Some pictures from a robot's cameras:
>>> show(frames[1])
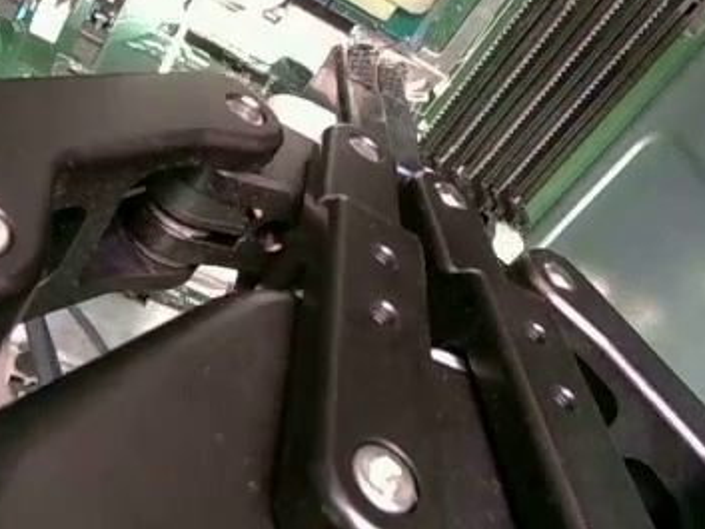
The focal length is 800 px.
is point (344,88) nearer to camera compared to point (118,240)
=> nope
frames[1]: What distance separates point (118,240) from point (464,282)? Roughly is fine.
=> Looks like 49 millimetres.
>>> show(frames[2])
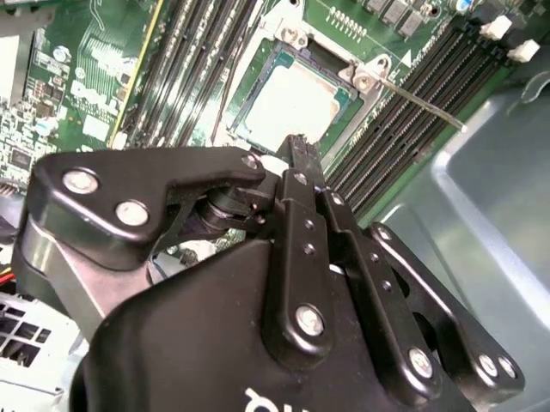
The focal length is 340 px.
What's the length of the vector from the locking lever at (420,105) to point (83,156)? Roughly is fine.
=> Looks like 176 millimetres.
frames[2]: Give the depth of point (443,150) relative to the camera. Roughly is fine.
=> I'd estimate 207 millimetres.
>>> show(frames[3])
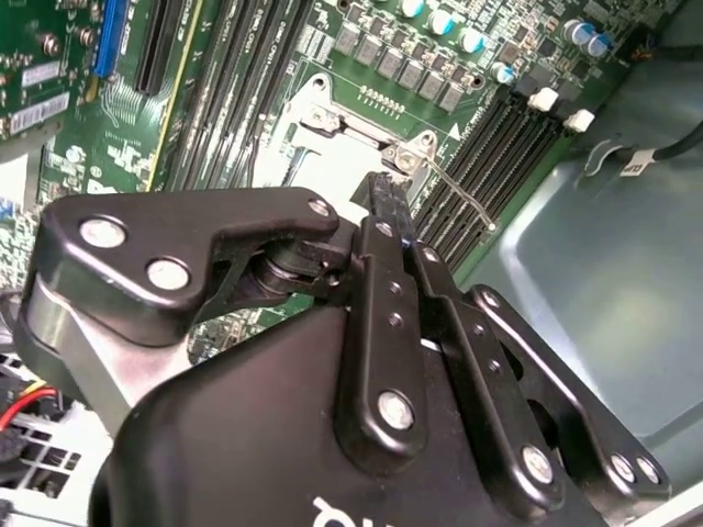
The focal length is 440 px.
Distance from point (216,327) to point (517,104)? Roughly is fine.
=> The distance is about 207 millimetres.
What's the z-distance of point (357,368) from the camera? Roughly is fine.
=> 72 millimetres, roughly.
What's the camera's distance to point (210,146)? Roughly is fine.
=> It's roughly 205 millimetres from the lens.
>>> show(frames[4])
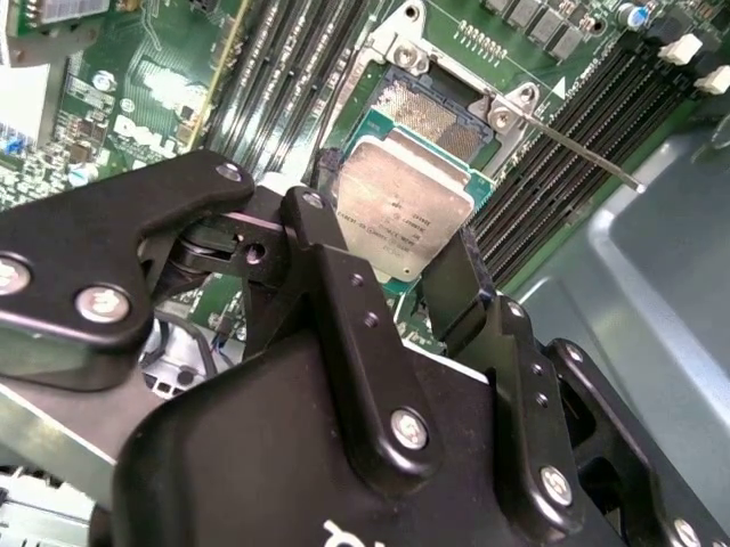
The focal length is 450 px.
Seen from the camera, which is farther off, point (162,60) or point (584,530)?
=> Point (162,60) is the more distant one.
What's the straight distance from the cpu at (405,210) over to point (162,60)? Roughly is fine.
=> It's about 116 millimetres.
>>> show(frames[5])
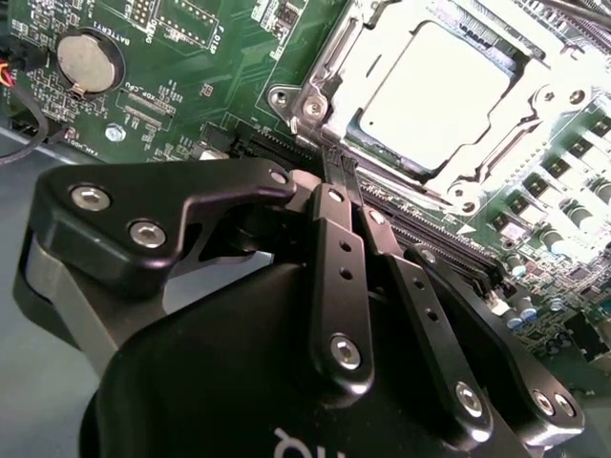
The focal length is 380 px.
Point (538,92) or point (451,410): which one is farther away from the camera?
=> Point (538,92).
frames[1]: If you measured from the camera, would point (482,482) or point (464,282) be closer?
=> Point (482,482) sits closer.
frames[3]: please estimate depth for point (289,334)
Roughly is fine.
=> Approximately 80 millimetres.
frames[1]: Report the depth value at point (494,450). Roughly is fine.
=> I'd estimate 91 millimetres.
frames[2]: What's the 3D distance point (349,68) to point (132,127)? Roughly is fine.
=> approx 124 millimetres
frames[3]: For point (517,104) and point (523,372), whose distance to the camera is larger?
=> Point (517,104) is the farther one.
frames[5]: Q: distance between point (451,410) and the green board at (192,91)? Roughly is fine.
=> I'd say 133 millimetres.
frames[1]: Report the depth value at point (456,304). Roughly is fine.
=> It's 111 millimetres away.
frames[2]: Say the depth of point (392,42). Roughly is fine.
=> 174 millimetres.
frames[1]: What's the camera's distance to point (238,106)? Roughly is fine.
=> Approximately 116 millimetres.
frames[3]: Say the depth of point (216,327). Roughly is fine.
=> Its depth is about 270 millimetres.
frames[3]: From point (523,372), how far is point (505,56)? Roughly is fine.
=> Best guess: 138 millimetres.
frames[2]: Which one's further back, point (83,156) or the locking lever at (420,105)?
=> It's the locking lever at (420,105).
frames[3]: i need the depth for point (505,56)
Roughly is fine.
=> The depth is 184 millimetres.
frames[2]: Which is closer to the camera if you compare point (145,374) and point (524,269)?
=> Point (145,374), I think.
